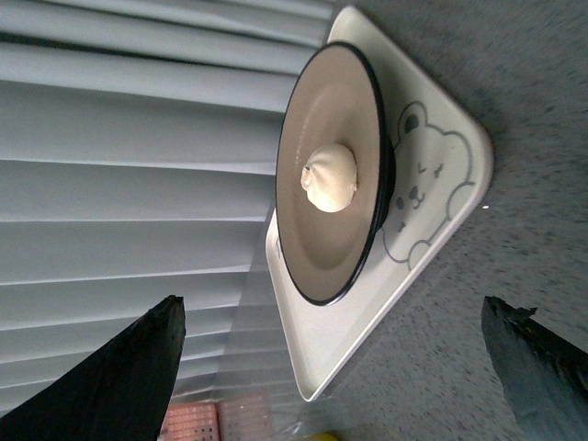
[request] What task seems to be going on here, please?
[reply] The gripper seems to be handling or placing a small bun-like item on a plate on a tray.
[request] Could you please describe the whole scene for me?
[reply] A white tray with a cartoon bear outline sits on a speckled dark grey surface beside pale, ridged panels. On the tray is a round beige plate with a dark rim, holding a small cream-coloured item that looks like a bun. Dark gripper fingers show at the lower edges, and bits of something reddish and something yellow are visible at the bottom.
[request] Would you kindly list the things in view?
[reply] Tray, plate, bun-like item, gripper fingers, ridged panels, grey surface
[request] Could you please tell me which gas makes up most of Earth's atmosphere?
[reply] Nitrogen
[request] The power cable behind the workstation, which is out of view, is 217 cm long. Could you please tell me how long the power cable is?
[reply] 217 cm
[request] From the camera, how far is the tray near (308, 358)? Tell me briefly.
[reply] About 45.3 centimeters from the camera.
